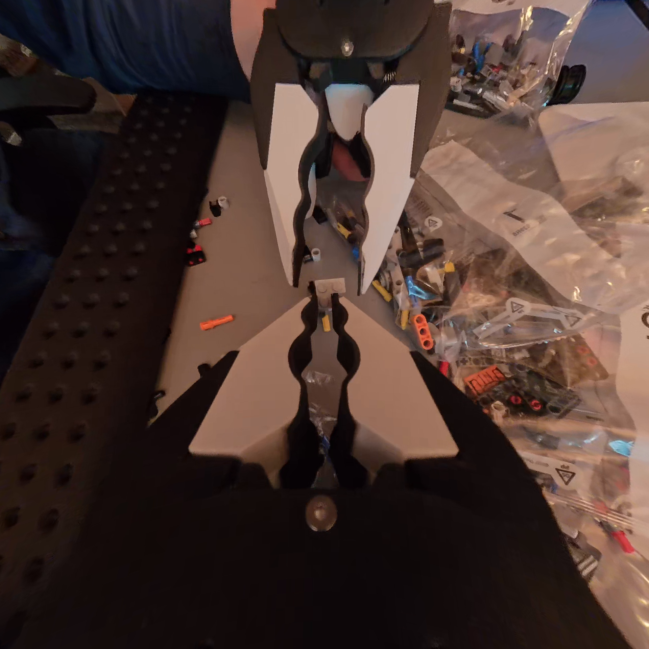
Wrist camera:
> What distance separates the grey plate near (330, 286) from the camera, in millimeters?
Roughly 146 millimeters from the viewpoint.
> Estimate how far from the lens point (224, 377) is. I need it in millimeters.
I'd say 83 millimeters.
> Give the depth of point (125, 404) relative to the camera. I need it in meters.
The depth is 0.172 meters.
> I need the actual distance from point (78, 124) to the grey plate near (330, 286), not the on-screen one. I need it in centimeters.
Close to 141.8 centimeters.
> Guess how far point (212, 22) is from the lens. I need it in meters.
Point (212, 22) sits about 0.215 meters away.
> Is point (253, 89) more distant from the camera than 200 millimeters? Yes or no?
no
